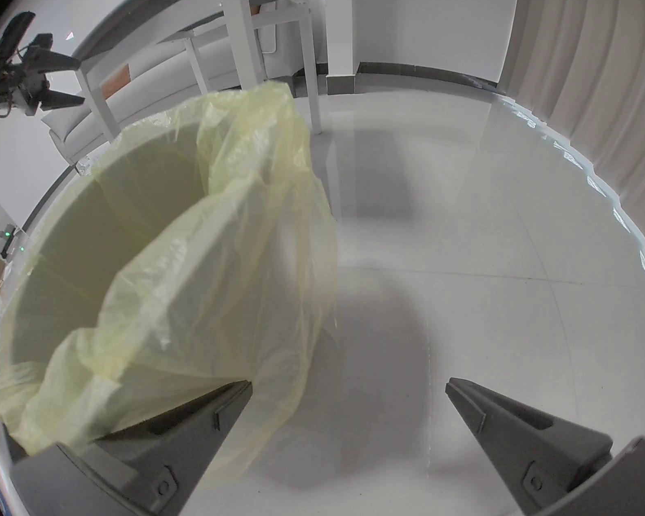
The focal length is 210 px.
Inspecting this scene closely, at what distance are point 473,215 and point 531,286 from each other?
177mm

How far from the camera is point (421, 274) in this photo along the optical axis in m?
0.300

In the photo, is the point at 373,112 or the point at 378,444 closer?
the point at 378,444

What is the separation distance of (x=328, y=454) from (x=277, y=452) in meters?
0.061

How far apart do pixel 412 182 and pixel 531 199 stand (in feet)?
1.101

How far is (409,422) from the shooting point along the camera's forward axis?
0.615 feet

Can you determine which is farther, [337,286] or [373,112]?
[373,112]

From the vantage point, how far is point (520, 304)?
0.243m

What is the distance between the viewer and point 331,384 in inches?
8.98

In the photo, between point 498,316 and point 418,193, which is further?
point 418,193

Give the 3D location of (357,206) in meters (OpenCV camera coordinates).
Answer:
(0.067, -0.101, 0.405)

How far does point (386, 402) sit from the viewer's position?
20.6 centimetres

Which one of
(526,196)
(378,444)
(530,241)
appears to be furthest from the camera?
(526,196)

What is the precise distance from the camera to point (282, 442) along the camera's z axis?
7.62 inches

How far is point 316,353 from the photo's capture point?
0.832 feet

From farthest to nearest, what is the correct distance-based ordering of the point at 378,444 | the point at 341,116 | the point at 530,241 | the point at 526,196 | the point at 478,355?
the point at 341,116 → the point at 526,196 → the point at 530,241 → the point at 478,355 → the point at 378,444

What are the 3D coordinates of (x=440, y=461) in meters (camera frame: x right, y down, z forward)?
(0.129, 0.231, 0.152)

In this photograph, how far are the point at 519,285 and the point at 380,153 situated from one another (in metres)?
0.451

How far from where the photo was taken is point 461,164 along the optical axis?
47.3 cm

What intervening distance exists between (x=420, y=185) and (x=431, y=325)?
12.38 inches

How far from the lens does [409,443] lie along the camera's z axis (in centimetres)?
17.3

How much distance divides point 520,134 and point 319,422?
124.9cm

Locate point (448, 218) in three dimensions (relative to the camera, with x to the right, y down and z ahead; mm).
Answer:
(239, -80, 362)
